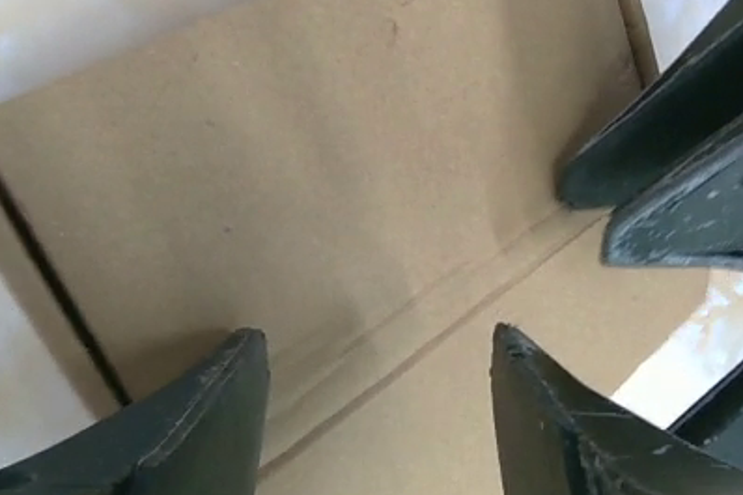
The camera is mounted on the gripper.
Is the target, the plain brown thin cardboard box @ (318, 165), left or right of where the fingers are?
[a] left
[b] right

[a] left

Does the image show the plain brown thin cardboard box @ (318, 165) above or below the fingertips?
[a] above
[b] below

[a] above

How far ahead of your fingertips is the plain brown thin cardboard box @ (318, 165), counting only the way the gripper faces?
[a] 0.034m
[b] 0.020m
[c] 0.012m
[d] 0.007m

[a] 0.034m

